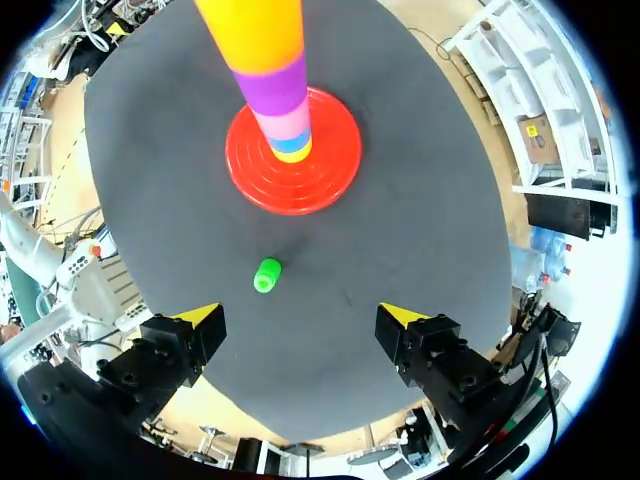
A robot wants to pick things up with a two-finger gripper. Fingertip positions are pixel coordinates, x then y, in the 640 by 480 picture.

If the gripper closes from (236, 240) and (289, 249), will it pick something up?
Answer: No

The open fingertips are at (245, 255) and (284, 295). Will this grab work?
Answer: Yes

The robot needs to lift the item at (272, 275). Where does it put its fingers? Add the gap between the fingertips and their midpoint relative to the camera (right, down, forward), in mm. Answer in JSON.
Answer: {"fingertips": [[253, 264], [284, 281]], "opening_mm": 45, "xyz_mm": [-49, 49, 259]}

